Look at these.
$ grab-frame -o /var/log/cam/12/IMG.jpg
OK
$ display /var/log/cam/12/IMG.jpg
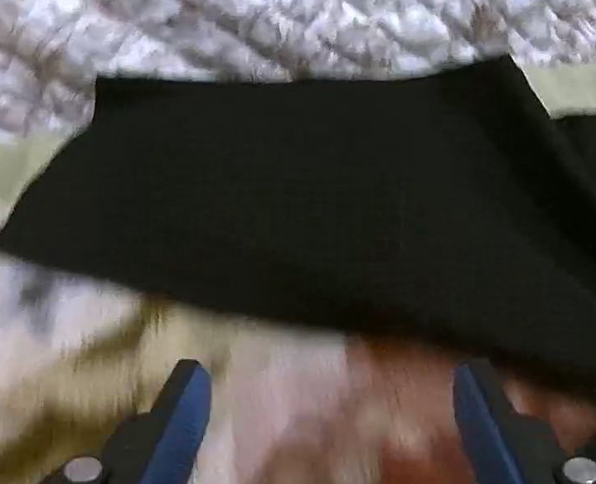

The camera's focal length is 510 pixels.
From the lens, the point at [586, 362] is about 169 mm away.
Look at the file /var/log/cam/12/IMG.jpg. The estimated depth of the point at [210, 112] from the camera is 291 mm.
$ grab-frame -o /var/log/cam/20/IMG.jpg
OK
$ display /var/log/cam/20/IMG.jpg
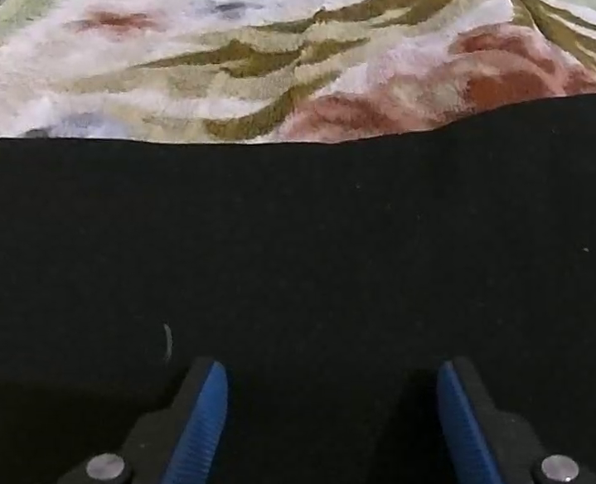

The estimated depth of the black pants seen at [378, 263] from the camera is 148 mm.
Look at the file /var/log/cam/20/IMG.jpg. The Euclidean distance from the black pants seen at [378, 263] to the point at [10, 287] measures 114 mm.
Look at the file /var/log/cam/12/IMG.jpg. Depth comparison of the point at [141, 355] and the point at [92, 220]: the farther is the point at [92, 220].
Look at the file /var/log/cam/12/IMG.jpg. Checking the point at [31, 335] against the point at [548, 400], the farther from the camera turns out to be the point at [31, 335].
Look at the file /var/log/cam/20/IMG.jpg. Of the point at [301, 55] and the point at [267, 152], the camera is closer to the point at [267, 152].
